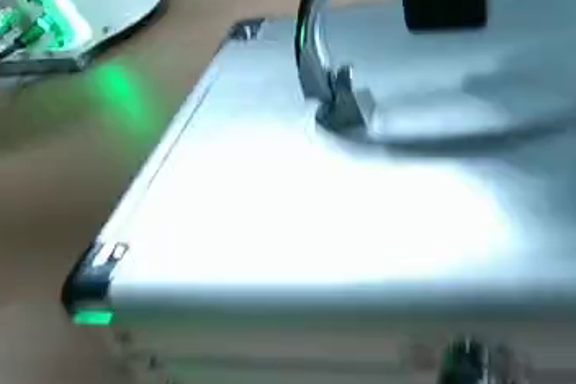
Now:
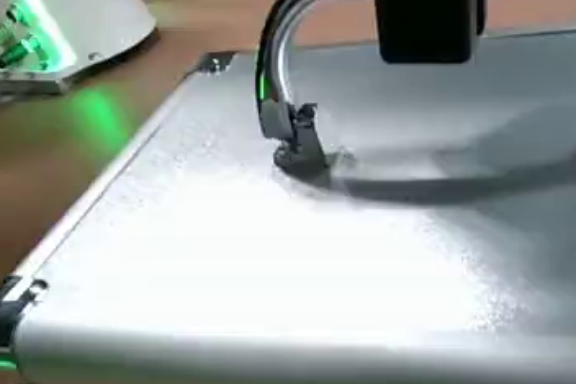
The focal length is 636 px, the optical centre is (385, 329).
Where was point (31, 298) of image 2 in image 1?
[117, 259]
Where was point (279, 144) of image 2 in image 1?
[318, 106]
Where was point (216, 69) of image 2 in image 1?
[248, 37]
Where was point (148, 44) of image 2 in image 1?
[158, 13]
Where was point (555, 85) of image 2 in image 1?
[569, 23]
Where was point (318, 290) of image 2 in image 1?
[368, 224]
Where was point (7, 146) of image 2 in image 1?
[35, 125]
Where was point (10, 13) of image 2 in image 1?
out of view
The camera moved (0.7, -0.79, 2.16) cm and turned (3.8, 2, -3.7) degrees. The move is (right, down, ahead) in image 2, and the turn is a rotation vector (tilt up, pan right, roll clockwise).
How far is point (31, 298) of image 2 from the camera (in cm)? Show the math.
Same point in image 1: (117, 259)
Lens distortion: small
Corrected for the turn = (117, 259) rotated by (-3.8, -2, 3.7) degrees = (96, 283)
Shift in x = 96 − 31 = 65 px
Pixels from centre = 96 − 385 = -289 px
Depth = (focal length × move right − pixels from centre × move ahead) ÷ shift = (636 × 0.7 − (-289) × 2.16) ÷ 65 = (445.2 − (-624.24)) ÷ 65 = 1069.44 ÷ 65 = 16.5 cm
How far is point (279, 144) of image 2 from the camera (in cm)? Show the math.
Same point in image 1: (318, 106)
Lens distortion: small
Corrected for the turn = (318, 106) rotated by (-3.8, -2, 3.7) degrees = (310, 147)
Shift in x = 310 − 279 = 31 px
Pixels from centre = 310 − 385 = -75 px
Depth = (focal length × move right − pixels from centre × move ahead) ÷ shift = (636 × 0.7 − (-75) × 2.16) ÷ 31 = (445.2 − (-162)) ÷ 31 = 607.2 ÷ 31 = 19.6 cm
